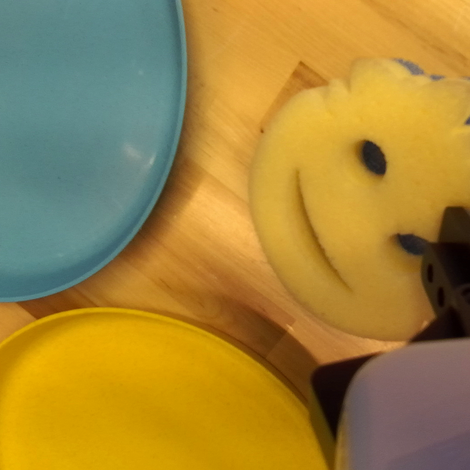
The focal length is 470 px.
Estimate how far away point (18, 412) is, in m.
0.299
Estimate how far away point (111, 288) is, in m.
0.267
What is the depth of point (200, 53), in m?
0.225
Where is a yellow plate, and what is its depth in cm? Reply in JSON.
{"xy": [111, 389], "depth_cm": 28.0}
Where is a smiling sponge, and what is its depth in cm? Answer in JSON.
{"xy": [375, 157], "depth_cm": 17.9}
